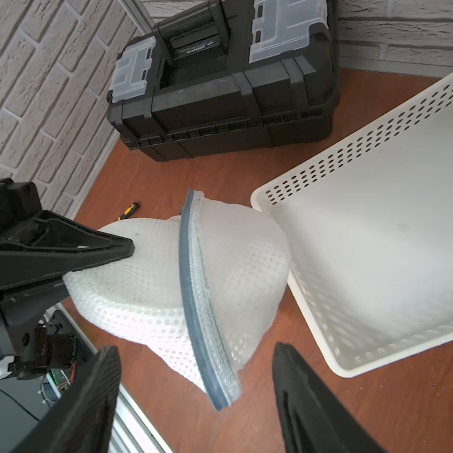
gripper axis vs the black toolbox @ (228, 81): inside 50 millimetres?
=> No.
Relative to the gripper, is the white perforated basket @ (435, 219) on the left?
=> No.
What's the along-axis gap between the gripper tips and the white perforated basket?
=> 268 millimetres.
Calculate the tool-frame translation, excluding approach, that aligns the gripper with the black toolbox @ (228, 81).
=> 43 millimetres to the right, 68 millimetres up.
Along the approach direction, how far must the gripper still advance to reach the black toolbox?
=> 380 millimetres.
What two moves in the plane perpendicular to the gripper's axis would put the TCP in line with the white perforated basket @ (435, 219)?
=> 329 millimetres to the right, 91 millimetres down.
